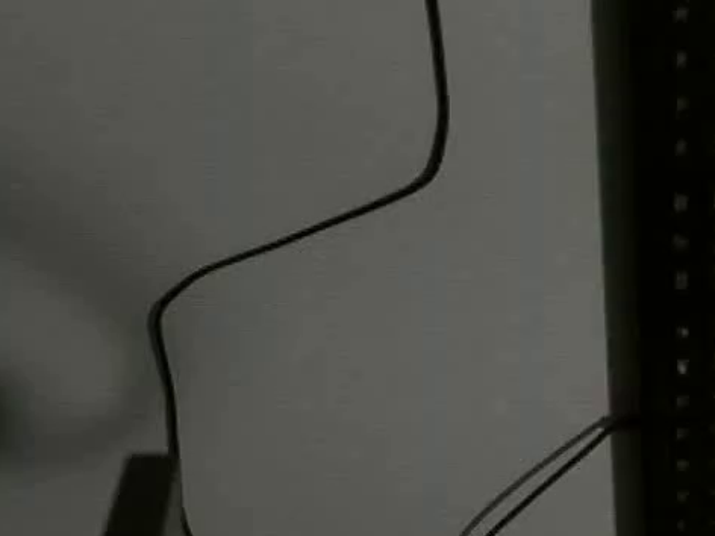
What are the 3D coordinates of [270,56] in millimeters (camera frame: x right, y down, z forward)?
(-42, -98, 531)

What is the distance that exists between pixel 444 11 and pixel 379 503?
0.276 metres

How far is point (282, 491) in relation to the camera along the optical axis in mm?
638

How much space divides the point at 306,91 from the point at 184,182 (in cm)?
8.0

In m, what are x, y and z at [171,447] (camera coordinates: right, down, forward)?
(-0.109, 0.105, 0.635)

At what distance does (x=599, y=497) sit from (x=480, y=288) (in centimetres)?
14.0

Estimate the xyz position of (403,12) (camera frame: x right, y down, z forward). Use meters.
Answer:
(0.019, -0.113, 0.514)

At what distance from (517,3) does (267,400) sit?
0.247m

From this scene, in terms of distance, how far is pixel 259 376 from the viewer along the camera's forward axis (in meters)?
0.608

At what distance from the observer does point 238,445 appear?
0.629 metres

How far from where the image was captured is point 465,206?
0.550 m

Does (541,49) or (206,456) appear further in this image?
(206,456)

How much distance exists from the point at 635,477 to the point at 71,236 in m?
0.326

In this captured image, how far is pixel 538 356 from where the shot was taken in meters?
0.578

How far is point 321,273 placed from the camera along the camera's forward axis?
57.5 centimetres

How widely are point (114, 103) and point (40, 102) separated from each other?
3.9 cm

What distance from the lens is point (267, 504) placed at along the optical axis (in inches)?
25.34

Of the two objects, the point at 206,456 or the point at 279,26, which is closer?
the point at 279,26

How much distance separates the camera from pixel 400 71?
1.723 feet

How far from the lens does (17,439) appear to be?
0.651 metres
